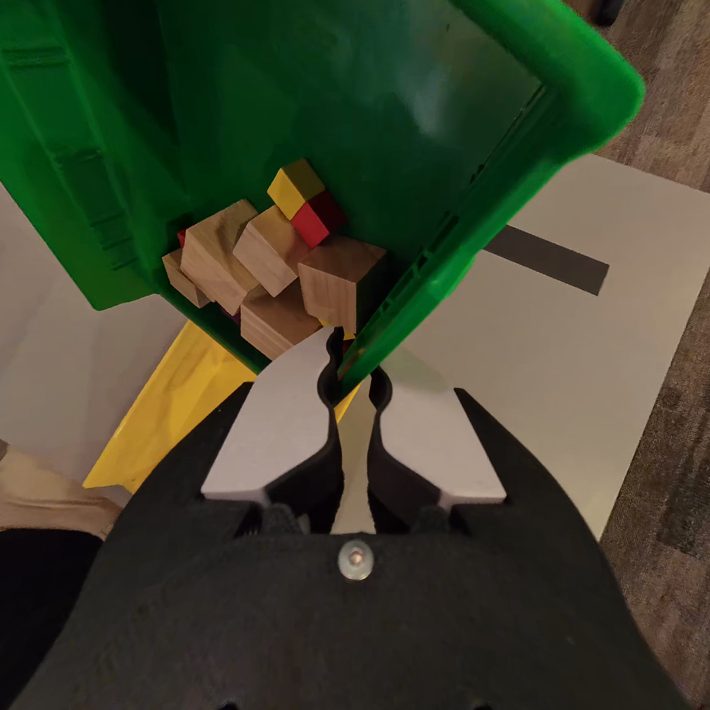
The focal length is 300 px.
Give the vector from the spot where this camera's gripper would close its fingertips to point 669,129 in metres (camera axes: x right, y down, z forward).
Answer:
(1.164, -0.825, 0.960)

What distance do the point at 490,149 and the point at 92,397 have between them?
594 millimetres

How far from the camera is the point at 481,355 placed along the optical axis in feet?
1.385

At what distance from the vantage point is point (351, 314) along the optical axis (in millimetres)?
151

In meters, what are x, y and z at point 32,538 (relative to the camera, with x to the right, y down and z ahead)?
(-0.486, 0.277, 0.449)

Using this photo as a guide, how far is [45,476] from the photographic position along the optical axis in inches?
18.47

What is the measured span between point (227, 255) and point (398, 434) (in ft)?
0.524

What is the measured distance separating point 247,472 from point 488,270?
44.9 centimetres

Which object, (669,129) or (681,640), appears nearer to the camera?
(681,640)

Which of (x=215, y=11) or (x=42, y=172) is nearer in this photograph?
(x=215, y=11)

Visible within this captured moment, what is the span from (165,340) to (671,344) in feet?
2.376

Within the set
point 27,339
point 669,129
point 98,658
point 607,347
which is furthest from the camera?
point 669,129

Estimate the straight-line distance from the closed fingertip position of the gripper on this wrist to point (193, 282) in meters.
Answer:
0.133

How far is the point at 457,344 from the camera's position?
0.426 metres

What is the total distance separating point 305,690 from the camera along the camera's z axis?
1.46 inches

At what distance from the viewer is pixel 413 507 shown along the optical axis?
6.9cm

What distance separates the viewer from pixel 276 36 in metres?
0.125

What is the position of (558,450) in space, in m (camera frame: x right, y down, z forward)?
(0.276, 0.130, 0.404)

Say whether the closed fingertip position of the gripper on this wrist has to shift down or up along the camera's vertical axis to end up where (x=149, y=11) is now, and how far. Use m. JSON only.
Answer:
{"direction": "up", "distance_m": 0.160}

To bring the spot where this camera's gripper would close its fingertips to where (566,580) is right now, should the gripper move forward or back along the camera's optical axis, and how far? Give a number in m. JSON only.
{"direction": "back", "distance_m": 0.093}

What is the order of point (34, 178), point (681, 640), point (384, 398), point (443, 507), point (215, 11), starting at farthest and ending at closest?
1. point (681, 640)
2. point (34, 178)
3. point (215, 11)
4. point (384, 398)
5. point (443, 507)

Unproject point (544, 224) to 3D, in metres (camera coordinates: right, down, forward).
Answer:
(0.273, -0.189, 0.430)

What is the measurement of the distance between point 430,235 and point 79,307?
0.583 meters

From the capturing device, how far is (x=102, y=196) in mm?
186

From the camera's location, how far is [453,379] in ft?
1.386

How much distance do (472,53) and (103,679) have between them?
0.539 ft

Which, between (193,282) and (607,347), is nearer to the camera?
(193,282)
